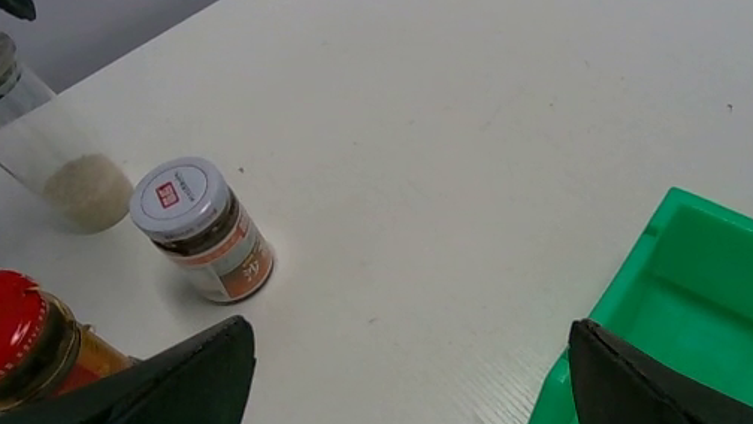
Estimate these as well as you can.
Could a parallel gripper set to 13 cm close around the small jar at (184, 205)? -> Yes.
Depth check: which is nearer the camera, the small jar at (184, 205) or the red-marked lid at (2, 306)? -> That would be the red-marked lid.
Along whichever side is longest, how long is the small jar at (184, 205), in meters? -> Best guess, 0.108 m.
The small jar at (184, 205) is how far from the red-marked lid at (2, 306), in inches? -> I get 4.4 in.
